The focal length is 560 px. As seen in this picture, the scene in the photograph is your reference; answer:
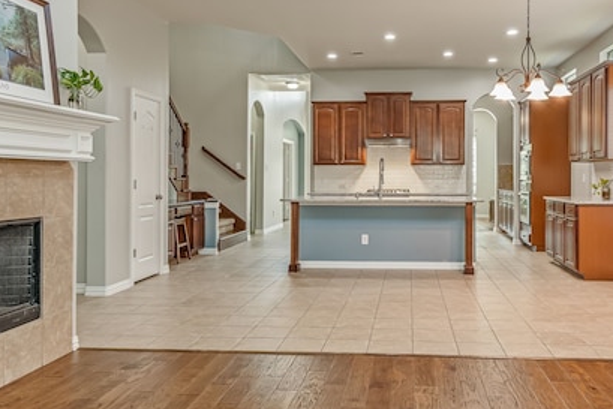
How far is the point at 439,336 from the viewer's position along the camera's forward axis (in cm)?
391

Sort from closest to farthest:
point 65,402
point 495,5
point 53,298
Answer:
point 65,402 → point 53,298 → point 495,5

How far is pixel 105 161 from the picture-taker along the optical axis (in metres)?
5.49

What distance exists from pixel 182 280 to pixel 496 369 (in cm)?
390

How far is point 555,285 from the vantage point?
5611mm

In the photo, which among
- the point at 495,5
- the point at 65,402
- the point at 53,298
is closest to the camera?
the point at 65,402

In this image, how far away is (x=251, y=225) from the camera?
35.7 ft

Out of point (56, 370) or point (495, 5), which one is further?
point (495, 5)

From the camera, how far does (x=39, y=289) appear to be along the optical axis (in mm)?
3507

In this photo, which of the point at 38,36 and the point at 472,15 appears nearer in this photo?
the point at 38,36

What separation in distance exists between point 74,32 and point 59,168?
0.92m

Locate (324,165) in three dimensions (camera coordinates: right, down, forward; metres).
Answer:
(0.32, -0.66, 9.34)

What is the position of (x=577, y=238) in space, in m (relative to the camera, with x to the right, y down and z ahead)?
(2.96, 0.38, 5.82)

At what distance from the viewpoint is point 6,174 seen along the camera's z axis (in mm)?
3206

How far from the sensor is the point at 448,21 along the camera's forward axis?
6.11 m

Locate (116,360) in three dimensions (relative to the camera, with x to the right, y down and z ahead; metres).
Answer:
(-1.14, 0.94, 3.61)

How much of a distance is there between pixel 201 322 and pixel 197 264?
119 inches

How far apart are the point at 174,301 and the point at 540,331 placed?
313 cm

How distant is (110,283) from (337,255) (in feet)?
8.32

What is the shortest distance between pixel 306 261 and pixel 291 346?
3086mm

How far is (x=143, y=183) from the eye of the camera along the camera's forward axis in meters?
6.15

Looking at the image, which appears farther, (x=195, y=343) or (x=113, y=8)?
(x=113, y=8)

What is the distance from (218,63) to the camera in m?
10.2
